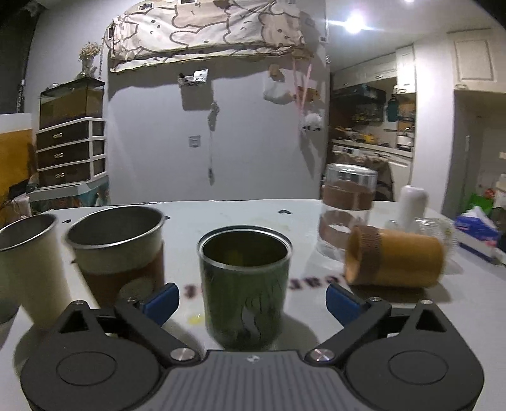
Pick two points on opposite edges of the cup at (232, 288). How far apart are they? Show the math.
Physical span ≈ 6.3 cm
Edge pixels: (202, 288), (286, 288)
Apparent span = 286 − 202 = 84 px
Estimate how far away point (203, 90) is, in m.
0.942
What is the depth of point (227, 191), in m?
1.161
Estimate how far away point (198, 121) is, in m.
1.005
